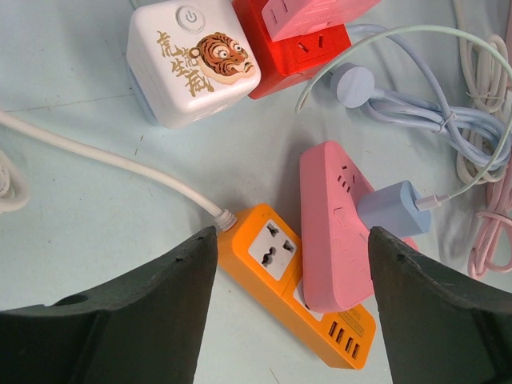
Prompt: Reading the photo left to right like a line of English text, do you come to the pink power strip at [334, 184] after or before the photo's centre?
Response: after

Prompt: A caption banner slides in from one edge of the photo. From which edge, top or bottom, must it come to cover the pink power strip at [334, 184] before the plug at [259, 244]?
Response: top

